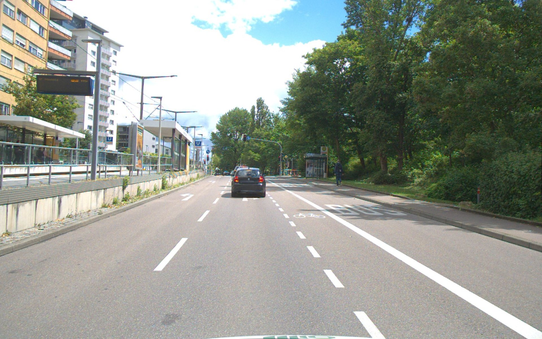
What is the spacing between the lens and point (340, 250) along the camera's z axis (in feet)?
27.8

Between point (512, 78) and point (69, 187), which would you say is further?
point (512, 78)

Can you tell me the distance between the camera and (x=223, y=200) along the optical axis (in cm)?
2027

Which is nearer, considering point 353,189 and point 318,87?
point 353,189

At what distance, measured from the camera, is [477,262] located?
7.45 meters

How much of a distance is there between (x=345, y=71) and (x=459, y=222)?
35014mm

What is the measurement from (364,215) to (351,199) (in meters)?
7.62

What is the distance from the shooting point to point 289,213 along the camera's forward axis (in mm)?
15146

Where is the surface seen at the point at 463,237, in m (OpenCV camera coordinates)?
(4.19, 1.51, 10.16)

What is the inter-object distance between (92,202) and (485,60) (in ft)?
45.5

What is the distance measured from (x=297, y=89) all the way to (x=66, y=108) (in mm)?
26833

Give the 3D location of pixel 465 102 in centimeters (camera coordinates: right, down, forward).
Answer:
(734, -235, 1762)

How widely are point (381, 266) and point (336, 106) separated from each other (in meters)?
39.2

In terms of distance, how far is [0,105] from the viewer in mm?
51037

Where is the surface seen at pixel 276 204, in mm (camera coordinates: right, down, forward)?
(32, 1462, 18388)

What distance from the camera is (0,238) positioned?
28.0 feet

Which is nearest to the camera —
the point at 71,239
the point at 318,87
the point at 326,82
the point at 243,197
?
the point at 71,239

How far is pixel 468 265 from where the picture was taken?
7.25 metres

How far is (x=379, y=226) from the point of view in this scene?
1185cm

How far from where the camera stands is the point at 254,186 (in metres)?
21.5

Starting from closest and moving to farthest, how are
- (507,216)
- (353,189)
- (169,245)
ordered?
(169,245) → (507,216) → (353,189)

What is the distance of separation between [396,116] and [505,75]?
19223mm

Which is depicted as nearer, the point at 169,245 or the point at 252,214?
the point at 169,245
